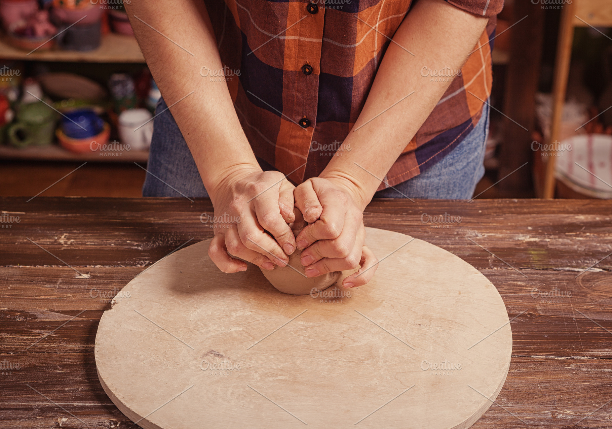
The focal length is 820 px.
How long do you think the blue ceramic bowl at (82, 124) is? 0.3 ft
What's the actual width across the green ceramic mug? 0.4 ft
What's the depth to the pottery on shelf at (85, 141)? 6.7 ft
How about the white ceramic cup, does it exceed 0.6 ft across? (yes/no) No
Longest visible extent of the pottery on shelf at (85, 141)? 0.4 ft
